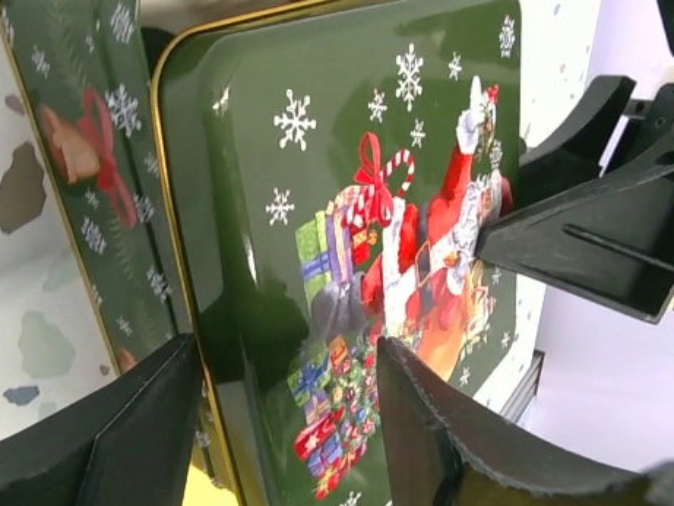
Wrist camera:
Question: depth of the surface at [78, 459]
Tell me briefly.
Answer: The depth of the surface at [78, 459] is 71 millimetres.

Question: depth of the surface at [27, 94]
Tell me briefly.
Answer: The depth of the surface at [27, 94] is 144 millimetres.

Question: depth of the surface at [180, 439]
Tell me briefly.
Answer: The depth of the surface at [180, 439] is 119 millimetres.

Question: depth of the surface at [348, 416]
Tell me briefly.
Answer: The depth of the surface at [348, 416] is 174 millimetres.

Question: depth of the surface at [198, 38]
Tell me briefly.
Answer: The depth of the surface at [198, 38] is 121 millimetres.

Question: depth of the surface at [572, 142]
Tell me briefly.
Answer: The depth of the surface at [572, 142] is 277 millimetres.

